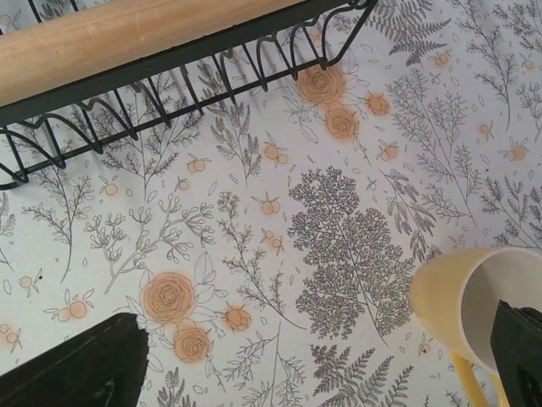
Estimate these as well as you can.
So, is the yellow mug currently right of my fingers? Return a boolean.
true
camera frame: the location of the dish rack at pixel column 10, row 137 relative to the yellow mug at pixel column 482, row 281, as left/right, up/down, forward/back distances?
35.0cm to the left; 11.0cm up; 3.4cm back
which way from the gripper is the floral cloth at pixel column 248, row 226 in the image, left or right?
left
